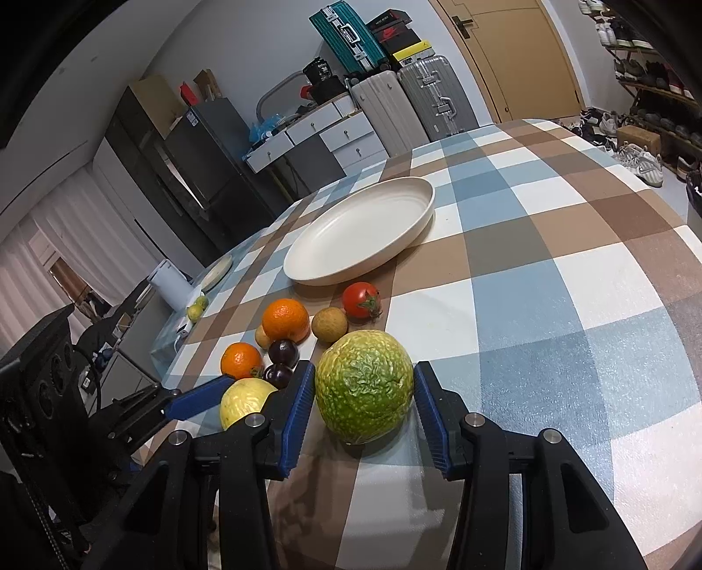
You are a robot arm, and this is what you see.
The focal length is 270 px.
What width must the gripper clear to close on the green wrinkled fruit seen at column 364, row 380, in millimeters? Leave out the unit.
43
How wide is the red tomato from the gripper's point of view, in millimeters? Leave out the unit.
29
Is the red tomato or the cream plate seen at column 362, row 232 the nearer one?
red tomato
